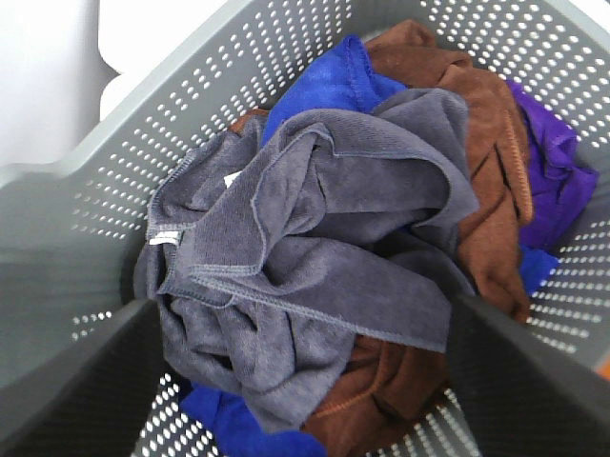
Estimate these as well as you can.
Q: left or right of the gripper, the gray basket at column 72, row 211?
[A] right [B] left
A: [B] left
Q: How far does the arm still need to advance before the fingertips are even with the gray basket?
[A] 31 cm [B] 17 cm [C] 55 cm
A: [B] 17 cm
